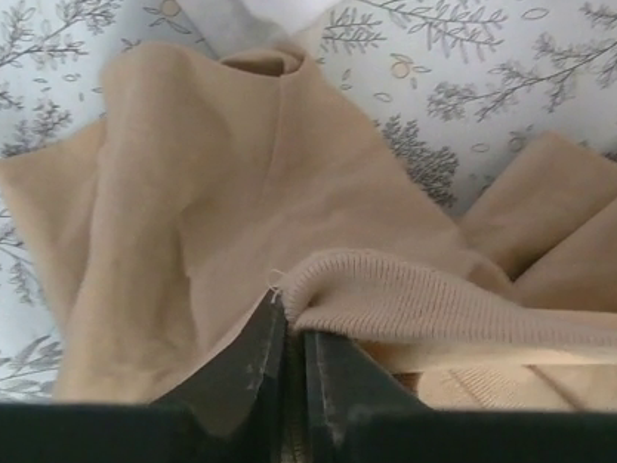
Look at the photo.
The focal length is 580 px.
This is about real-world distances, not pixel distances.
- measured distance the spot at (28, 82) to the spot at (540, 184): 23.7 cm
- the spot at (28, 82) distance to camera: 26.5 cm
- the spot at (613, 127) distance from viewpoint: 26.7 cm
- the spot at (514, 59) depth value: 26.1 cm
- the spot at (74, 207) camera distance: 26.0 cm
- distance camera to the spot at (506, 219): 25.0 cm
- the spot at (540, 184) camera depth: 25.1 cm
